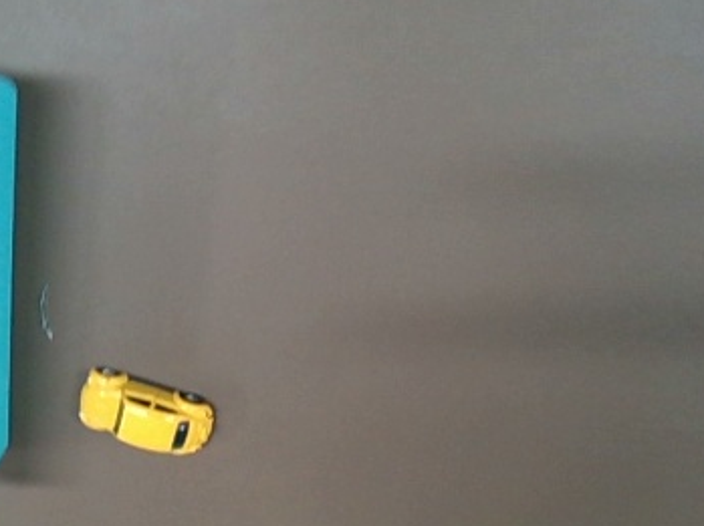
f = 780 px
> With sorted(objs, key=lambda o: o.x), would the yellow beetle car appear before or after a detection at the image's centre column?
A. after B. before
B
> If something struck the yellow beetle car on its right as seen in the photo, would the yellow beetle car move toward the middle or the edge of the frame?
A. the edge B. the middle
A
